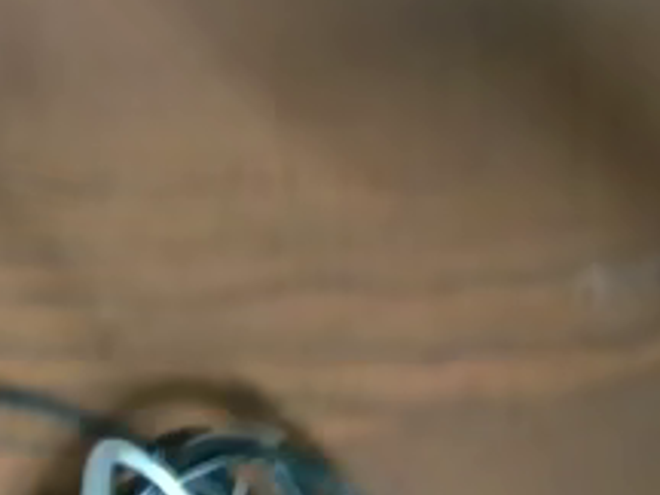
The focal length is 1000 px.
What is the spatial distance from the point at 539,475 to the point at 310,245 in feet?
0.42

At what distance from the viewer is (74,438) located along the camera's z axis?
0.975ft

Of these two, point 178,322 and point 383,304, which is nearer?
point 178,322

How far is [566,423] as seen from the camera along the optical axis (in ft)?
1.35

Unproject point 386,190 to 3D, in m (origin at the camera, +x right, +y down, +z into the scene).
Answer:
(0.019, -0.020, 0.386)

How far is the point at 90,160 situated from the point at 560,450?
0.706ft

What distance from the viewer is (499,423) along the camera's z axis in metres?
0.39

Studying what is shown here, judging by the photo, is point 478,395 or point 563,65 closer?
point 478,395

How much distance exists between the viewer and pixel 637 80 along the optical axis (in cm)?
47.5

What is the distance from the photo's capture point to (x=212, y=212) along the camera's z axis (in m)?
0.34

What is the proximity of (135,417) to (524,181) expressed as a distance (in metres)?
0.19

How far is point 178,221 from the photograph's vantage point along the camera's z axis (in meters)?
0.33

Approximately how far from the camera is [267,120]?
362 millimetres

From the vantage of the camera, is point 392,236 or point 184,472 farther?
point 392,236

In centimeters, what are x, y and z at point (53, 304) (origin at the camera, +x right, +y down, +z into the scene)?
(-8.6, 1.7, 30.2)

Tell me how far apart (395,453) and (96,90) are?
0.541ft

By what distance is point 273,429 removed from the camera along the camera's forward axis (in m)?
0.34

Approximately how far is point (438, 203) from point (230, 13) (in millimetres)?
107

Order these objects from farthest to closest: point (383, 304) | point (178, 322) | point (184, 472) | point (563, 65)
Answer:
point (563, 65), point (383, 304), point (178, 322), point (184, 472)

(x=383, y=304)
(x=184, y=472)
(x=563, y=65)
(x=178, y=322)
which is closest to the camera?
(x=184, y=472)

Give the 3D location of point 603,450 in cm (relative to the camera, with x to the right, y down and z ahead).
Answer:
(10.4, 8.1, 42.0)

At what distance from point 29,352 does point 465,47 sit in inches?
8.71

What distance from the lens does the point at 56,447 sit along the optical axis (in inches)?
11.54
